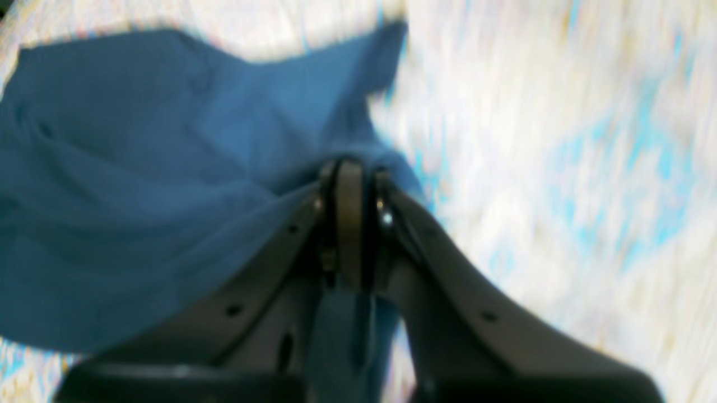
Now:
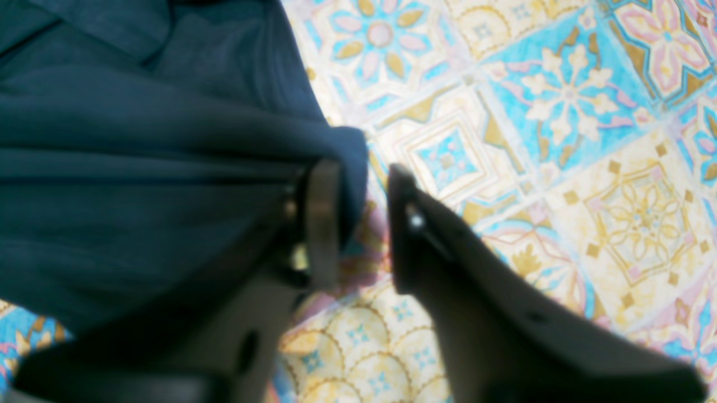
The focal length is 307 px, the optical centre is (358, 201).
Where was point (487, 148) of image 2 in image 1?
[538, 249]
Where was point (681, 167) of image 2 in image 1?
out of view
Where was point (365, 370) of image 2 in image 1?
out of view
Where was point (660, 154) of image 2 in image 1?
out of view
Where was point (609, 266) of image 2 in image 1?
[695, 366]
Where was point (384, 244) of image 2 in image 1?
hidden
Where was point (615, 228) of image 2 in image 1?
[693, 323]
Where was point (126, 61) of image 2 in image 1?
[258, 206]
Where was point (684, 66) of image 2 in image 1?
out of view
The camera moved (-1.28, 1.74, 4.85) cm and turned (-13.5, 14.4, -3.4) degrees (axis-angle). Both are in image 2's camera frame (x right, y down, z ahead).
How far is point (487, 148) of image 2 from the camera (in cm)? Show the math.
Same point in image 1: (538, 249)
Lens distortion: small
With the camera's turn undone = (538, 249) rotated by (13.5, -14.4, 3.4) degrees = (444, 182)
Shift in x = 444 - 487 = -43 px
Pixels from centre = 444 - 358 = 86 px
Depth = (focal length × move right - pixels from centre × move ahead) / shift = (307 × (-1.28) - 86 × 4.85) / (-43) = (-392.96 - 417.1) / (-43) = -810.06 / (-43) = 18.8 cm
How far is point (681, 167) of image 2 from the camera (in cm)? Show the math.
Same point in image 1: out of view, so can't triangulate
Estimated depth ≈ 18.9 cm
